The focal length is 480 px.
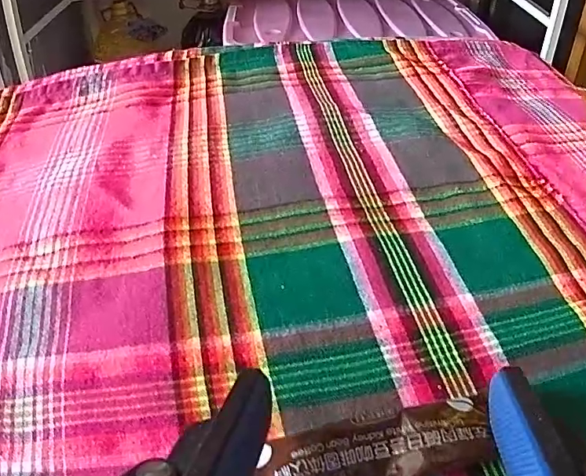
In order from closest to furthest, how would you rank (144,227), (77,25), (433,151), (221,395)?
(221,395), (144,227), (433,151), (77,25)

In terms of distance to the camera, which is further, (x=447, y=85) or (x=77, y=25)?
(x=77, y=25)

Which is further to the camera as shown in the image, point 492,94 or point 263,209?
point 492,94

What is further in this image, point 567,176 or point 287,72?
point 287,72

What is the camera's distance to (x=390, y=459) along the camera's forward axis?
118 mm

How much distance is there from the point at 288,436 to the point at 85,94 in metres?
0.253

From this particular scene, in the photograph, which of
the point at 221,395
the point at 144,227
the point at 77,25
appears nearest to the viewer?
the point at 221,395

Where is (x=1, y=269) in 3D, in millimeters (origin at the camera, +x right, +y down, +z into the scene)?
(-127, 12, 180)

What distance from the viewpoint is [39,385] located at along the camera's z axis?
0.469 ft

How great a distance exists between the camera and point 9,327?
0.159 metres

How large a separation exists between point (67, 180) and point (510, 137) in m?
0.230

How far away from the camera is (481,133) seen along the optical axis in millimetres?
238

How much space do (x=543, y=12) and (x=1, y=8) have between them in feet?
3.320

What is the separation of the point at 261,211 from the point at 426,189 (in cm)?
7.3

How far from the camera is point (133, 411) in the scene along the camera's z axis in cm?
13.7

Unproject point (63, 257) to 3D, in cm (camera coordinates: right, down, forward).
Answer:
(-9.6, 0.7, 18.4)

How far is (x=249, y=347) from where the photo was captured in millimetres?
154

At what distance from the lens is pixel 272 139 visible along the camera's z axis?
23.8cm

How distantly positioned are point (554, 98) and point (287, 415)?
0.267 meters

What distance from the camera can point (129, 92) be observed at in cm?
28.1

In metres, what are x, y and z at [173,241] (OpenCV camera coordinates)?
(-0.047, 0.001, 0.187)

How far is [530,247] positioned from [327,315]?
0.089 meters

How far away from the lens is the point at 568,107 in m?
0.269
